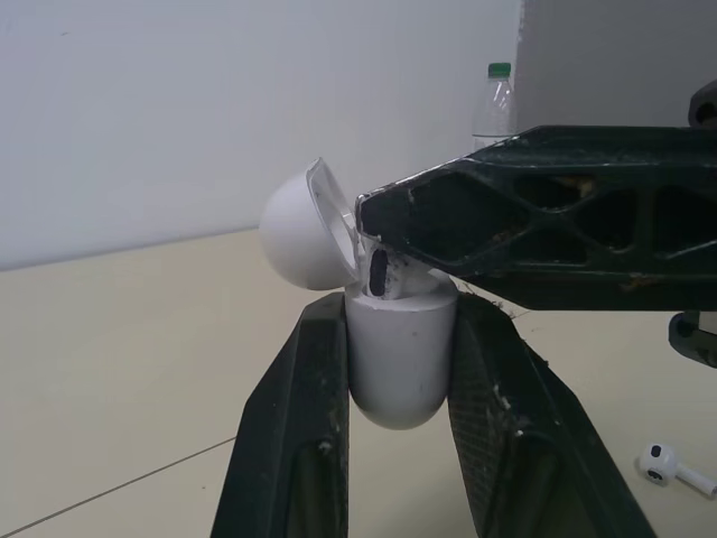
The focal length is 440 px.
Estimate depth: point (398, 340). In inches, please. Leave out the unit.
3.0
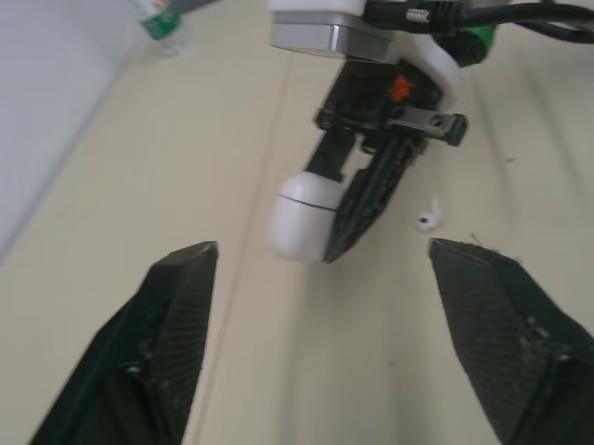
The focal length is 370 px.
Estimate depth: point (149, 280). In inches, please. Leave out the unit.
2.9
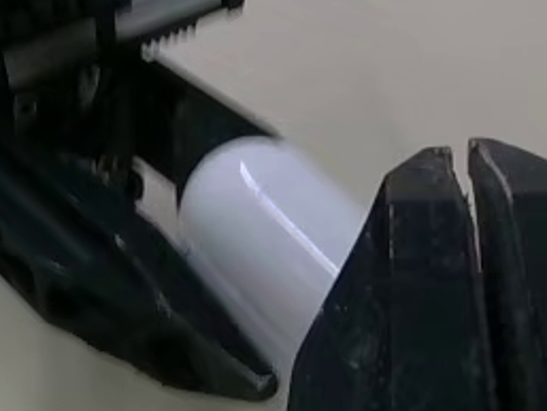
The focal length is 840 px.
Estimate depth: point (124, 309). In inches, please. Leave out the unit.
4.8
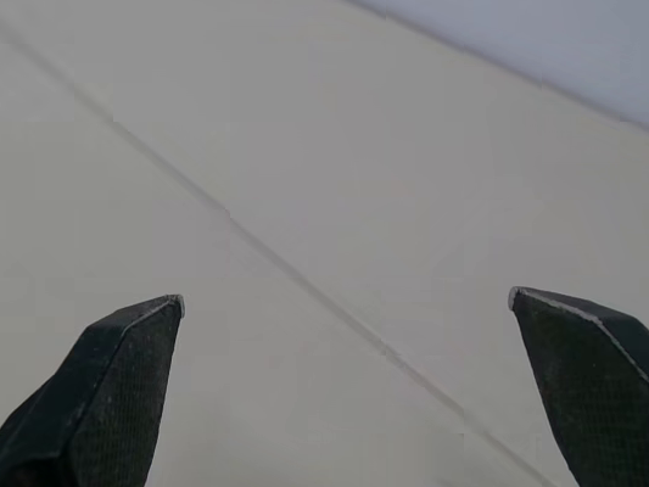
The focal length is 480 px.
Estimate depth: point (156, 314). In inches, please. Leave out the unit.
3.4
